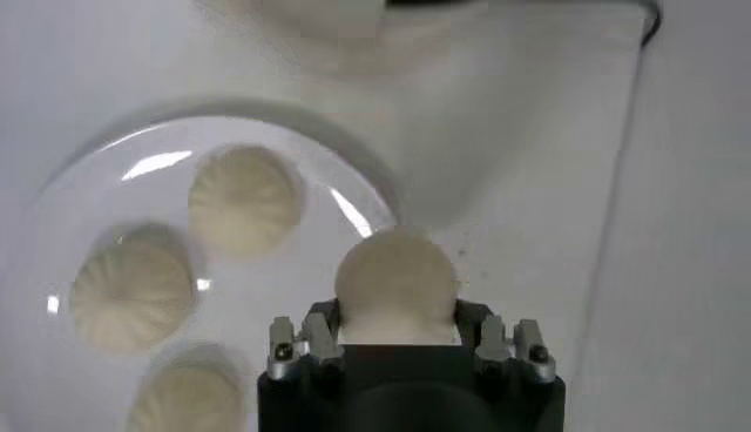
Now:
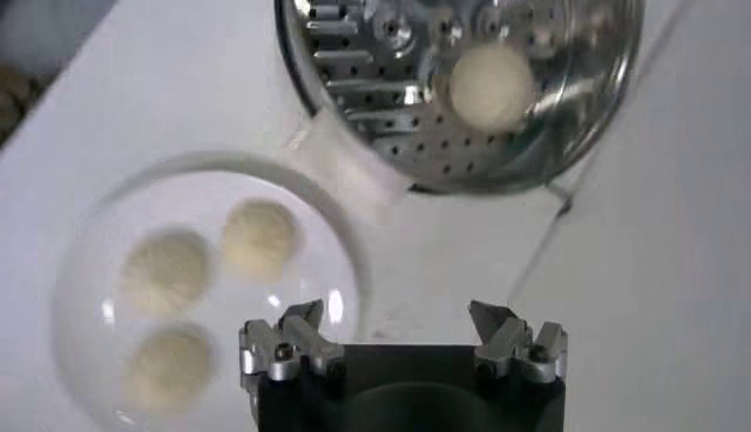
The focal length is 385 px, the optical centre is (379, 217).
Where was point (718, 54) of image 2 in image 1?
out of view
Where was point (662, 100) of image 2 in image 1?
out of view
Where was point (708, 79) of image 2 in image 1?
out of view
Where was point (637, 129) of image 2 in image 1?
out of view
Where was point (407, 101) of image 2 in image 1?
out of view
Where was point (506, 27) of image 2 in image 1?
out of view
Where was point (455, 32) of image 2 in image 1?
out of view
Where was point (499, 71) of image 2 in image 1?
out of view
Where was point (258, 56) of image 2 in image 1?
out of view
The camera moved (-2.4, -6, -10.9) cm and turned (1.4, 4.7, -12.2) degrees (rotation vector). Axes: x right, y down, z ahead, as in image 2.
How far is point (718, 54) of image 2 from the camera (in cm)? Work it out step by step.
In image 1: out of view, so can't triangulate
Depth ≈ 52.9 cm
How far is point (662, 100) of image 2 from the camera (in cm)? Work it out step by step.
In image 1: out of view, so can't triangulate
Depth ≈ 54.5 cm
